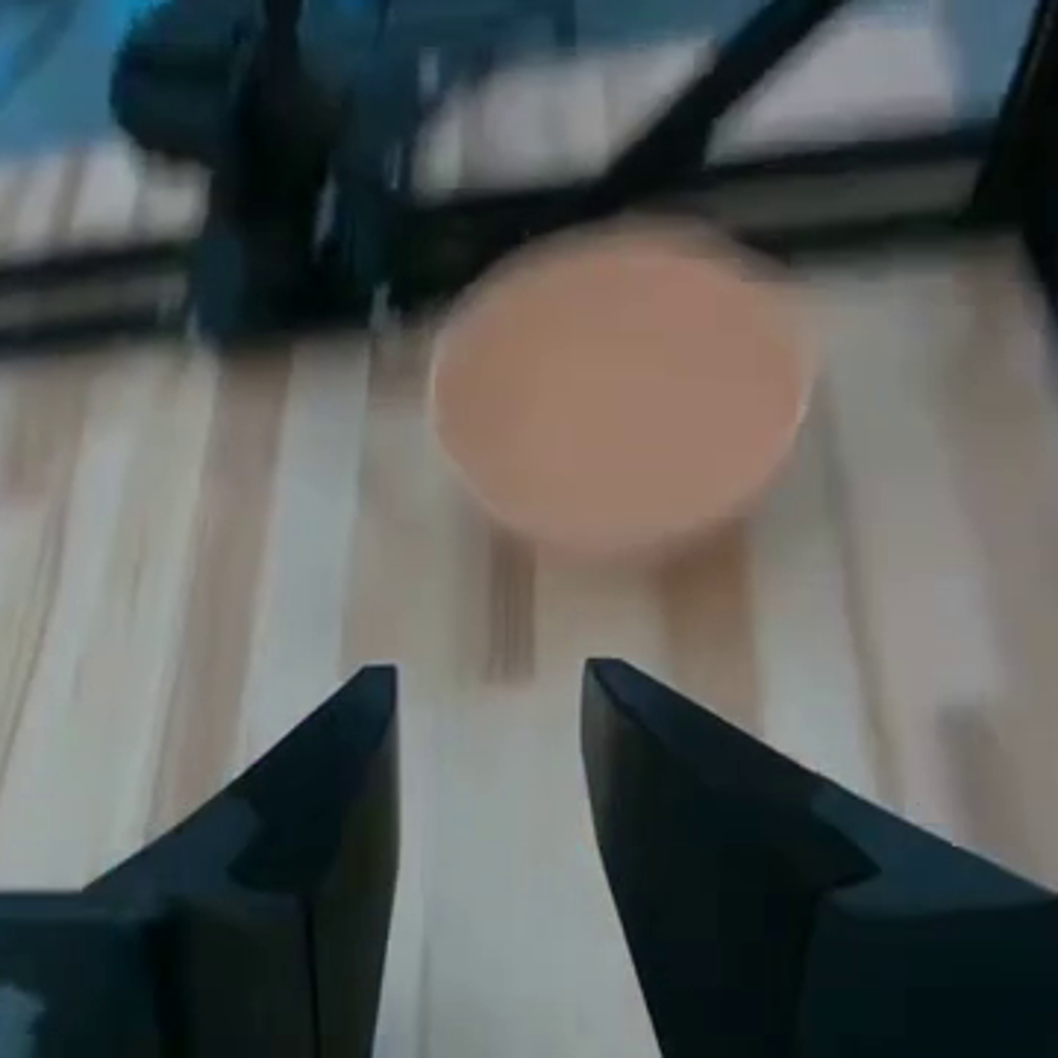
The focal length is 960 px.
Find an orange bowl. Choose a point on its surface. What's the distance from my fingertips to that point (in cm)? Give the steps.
Where the fingertips would meet: at (485, 705), depth ≈ 11.0 cm
Orange bowl: at (618, 392), depth ≈ 41.0 cm
Forward = object depth - fingertip depth = 41.0 - 11.0 = 30.0 cm
Right of the fingertips ≈ 8.5 cm
Down from the fingertips ≈ -8.2 cm
Distance = sqrt(forward^2 + right^2 + down^2) = sqrt(30.0^2 + 8.5^2 + (-8.2)^2) = 32.2 cm
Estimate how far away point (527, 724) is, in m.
0.389
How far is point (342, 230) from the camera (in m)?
0.498
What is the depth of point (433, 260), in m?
0.505
